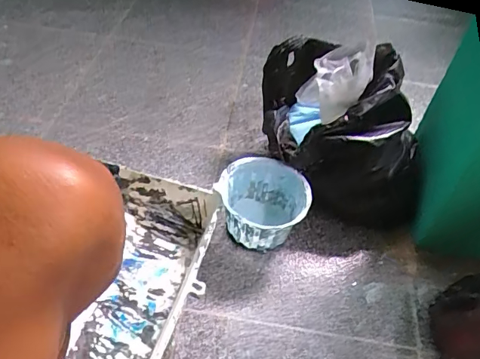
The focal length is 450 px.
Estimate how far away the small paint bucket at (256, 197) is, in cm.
64.0
